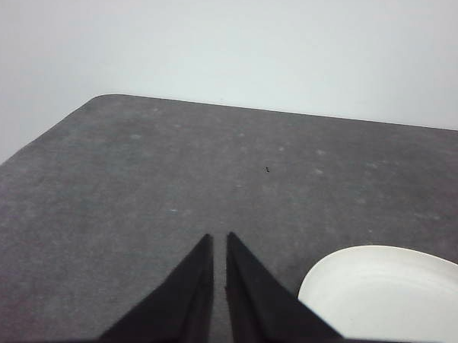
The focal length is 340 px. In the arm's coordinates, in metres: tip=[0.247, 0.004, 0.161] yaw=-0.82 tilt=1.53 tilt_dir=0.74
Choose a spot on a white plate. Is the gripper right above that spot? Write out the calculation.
White plate: at (386, 293)
Going straight down, the gripper lands: below the picture
Offset right in the picture ≈ 0.157 m
Offset up in the picture ≈ 0.135 m
Picture right, in the arm's axes = (cos(yaw), sin(yaw)) = (cos(-0.82), sin(-0.82)) = (0.682, -0.731)
Picture up, in the arm's axes = (-sin(yaw), cos(yaw)) = (0.731, 0.682)
Move = offset right × picture right + offset up × picture up = 0.157 × (0.682, -0.731) + 0.135 × (0.731, 0.682) = (0.206, -0.023) m
Target = tip + move = (0.247, 0.004) + (0.206, -0.023) = (0.453, -0.019) m
Length of the move = √(0.206² + (-0.023)²) = 0.207 m
Lined up (within 0.02 m)? 0.207 ≥ 0.02, so no
